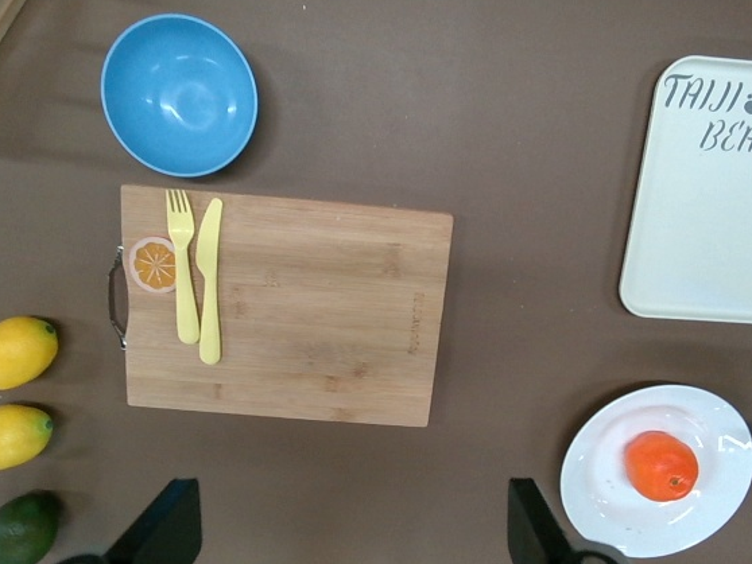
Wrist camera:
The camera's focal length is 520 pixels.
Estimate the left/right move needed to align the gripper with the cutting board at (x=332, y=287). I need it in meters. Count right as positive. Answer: -0.05
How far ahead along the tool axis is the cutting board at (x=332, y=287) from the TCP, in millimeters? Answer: 377
